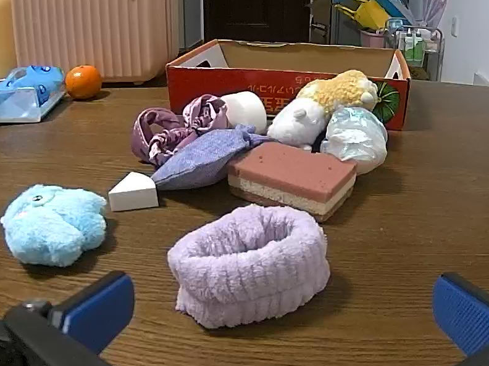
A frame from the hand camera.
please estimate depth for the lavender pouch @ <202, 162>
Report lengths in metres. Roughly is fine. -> 0.39 m
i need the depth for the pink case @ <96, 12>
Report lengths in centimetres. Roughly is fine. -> 72 cm
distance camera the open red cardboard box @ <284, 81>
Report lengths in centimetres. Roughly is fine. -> 59 cm
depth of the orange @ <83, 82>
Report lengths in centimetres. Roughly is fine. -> 69 cm
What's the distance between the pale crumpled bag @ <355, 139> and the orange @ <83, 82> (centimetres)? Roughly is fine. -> 49 cm
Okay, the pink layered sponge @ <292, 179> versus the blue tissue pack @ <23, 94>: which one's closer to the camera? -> the pink layered sponge
